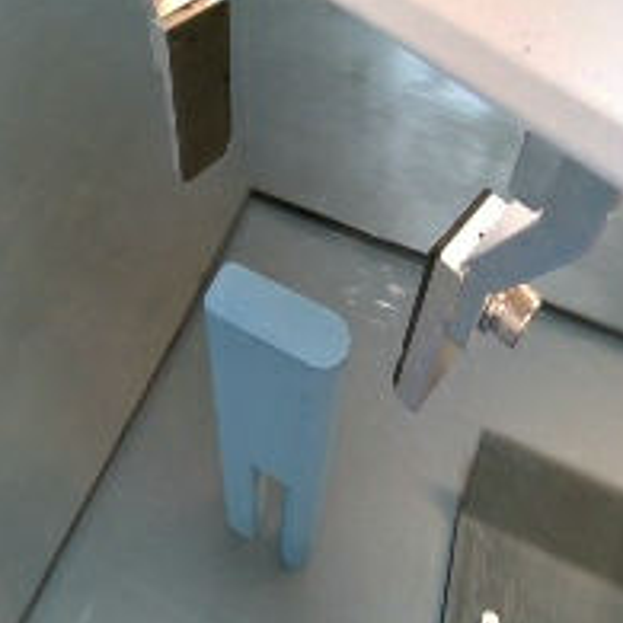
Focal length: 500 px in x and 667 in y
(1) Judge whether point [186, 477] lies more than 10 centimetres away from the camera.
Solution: Yes
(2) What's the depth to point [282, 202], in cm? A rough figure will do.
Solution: 42
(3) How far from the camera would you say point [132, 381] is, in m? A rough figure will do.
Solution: 0.32
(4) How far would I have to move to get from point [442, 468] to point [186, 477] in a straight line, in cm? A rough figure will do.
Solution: 16
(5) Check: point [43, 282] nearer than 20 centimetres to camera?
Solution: No
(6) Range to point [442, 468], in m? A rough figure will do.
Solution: 0.32
